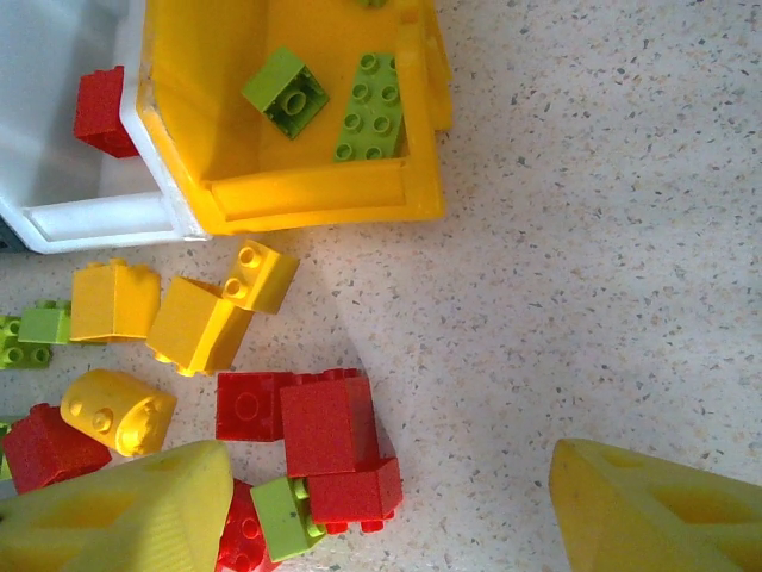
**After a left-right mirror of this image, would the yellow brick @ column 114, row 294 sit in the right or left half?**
Right.

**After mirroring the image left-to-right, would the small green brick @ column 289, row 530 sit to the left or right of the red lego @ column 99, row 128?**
Left.

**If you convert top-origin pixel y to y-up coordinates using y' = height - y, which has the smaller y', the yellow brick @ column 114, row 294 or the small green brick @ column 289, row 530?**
The small green brick.

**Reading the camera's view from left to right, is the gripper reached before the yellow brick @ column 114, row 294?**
No.

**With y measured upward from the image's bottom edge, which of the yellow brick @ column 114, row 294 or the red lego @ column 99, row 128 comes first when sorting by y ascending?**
The yellow brick.

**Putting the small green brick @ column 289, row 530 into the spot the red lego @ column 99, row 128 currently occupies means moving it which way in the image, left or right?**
Left.

